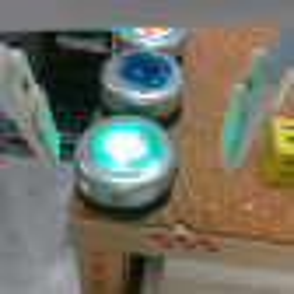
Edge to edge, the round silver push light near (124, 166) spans 62 mm.
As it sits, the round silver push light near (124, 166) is 40 mm tall.
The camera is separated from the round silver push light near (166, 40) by 319 mm.
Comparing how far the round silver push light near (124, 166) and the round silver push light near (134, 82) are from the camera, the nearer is the round silver push light near (124, 166).
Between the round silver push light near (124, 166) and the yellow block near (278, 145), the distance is 105 mm.
